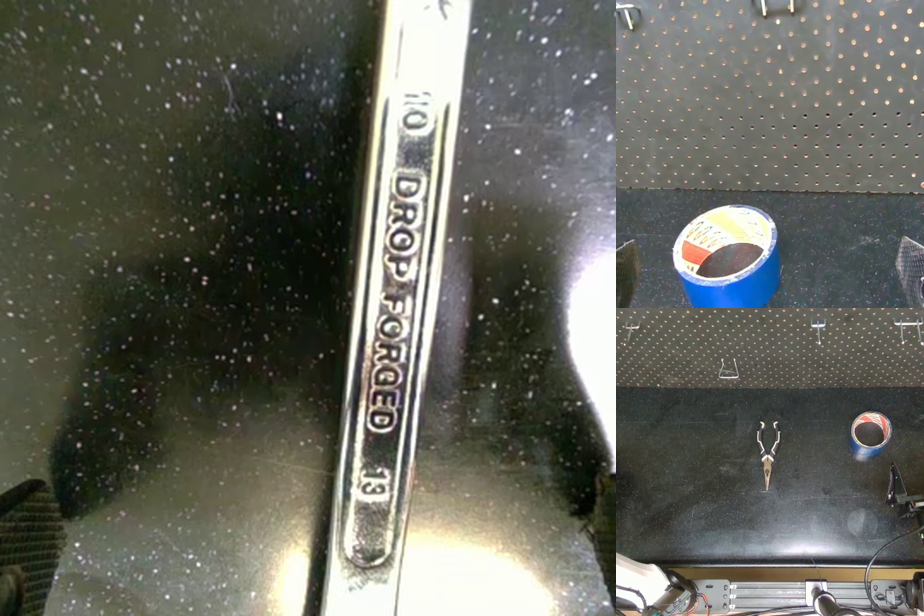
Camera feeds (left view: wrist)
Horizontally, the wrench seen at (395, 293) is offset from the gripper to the right.
